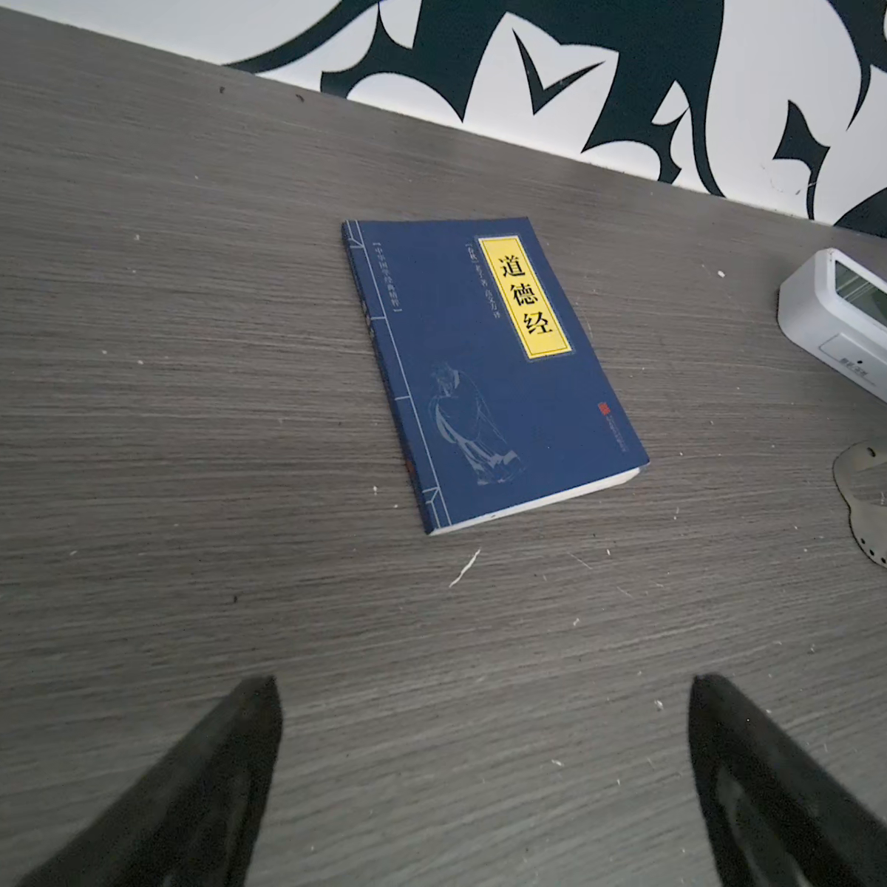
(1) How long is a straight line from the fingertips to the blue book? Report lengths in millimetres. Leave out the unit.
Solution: 189
